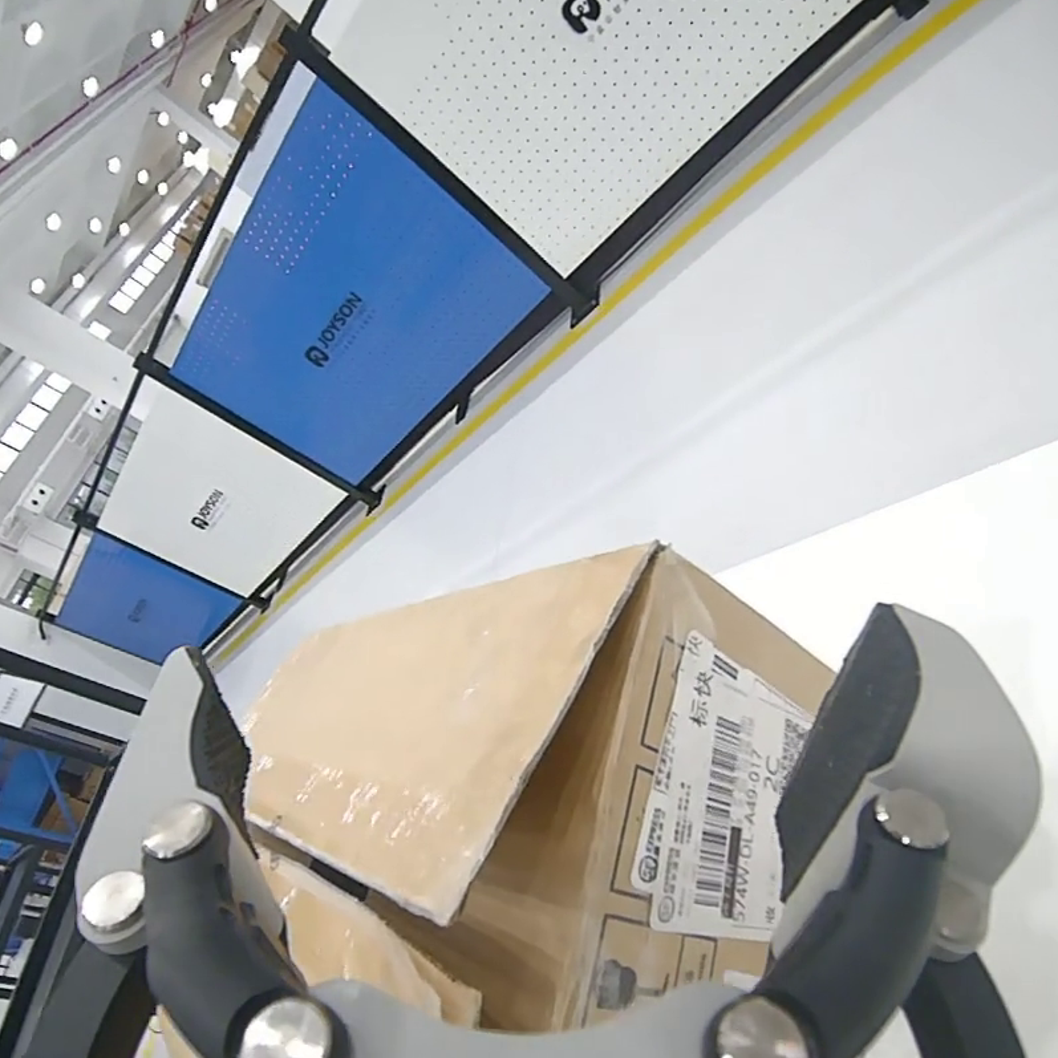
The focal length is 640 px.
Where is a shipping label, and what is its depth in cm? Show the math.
Position in the image: (722, 810)
Edge pixels: (696, 935), (744, 669)
Apparent size = √((744 - 696)² + (935 - 669)²) = 270 px
Actual size ≈ 8.0 cm
Depth = focal length · actual size / apparent size = 640 · 8.0 / 270 = 19.0 cm
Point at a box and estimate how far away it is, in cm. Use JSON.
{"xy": [546, 785], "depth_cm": 18.9}
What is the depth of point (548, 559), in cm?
171.8
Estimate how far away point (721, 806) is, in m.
0.196
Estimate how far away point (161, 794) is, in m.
0.091
